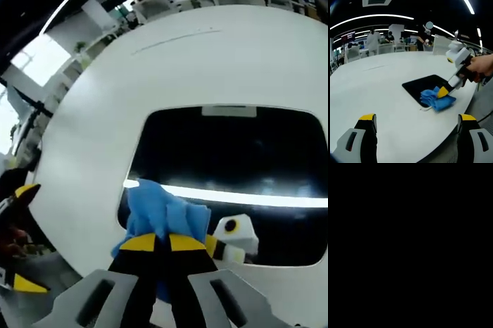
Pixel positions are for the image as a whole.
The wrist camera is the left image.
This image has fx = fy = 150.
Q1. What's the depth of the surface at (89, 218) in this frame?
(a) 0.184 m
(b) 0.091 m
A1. a

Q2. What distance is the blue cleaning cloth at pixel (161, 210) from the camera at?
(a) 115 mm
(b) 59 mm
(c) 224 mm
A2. a

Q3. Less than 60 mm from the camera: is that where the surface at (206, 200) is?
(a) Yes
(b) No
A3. b

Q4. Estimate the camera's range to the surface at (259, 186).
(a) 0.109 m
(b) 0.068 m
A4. a

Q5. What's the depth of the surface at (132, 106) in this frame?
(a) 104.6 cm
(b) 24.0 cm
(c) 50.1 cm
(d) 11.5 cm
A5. b

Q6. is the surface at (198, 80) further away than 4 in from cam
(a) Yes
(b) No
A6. a

